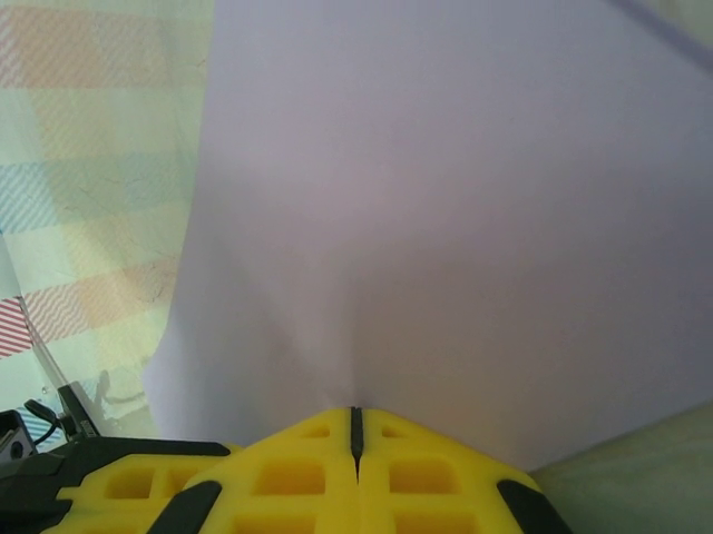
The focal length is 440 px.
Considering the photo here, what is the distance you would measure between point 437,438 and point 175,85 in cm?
10.4

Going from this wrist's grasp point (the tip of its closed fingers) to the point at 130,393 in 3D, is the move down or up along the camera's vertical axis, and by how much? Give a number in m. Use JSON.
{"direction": "down", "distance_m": 0.038}

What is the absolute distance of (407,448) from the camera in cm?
7.2

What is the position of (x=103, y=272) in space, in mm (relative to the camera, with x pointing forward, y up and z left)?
(219, -2, 125)

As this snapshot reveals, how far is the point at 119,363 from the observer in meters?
0.250

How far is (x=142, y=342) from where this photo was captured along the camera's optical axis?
20.3cm

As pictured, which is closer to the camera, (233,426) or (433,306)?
(433,306)

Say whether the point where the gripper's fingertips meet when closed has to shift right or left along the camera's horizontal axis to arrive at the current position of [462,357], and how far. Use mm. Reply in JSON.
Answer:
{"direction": "right", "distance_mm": 16}

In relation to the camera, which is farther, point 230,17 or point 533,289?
point 230,17

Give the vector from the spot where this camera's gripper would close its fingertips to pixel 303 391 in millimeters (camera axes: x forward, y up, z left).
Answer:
(16, 5, 13)

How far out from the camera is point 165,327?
0.173 meters

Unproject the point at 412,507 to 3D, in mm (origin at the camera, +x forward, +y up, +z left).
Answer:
(58, -32, -8)

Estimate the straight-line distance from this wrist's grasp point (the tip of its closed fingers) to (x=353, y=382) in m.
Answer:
0.011

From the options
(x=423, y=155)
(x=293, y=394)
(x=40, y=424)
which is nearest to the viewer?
(x=423, y=155)

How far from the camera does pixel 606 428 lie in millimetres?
57

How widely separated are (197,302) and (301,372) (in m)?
0.053

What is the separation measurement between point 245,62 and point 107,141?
10.0 centimetres

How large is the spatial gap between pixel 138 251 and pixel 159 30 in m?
0.088

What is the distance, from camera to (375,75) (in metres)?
0.067

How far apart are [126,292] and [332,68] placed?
167mm

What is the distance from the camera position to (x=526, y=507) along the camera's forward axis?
5.7 cm

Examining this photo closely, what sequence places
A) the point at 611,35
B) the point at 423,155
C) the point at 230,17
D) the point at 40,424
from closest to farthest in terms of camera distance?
the point at 611,35 < the point at 423,155 < the point at 230,17 < the point at 40,424

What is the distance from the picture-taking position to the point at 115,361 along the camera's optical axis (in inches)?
10.16

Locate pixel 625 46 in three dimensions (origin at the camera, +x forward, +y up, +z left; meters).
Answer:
(0.044, 0.023, -0.028)

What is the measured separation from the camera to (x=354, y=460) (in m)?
0.069

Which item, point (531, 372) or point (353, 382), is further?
point (353, 382)
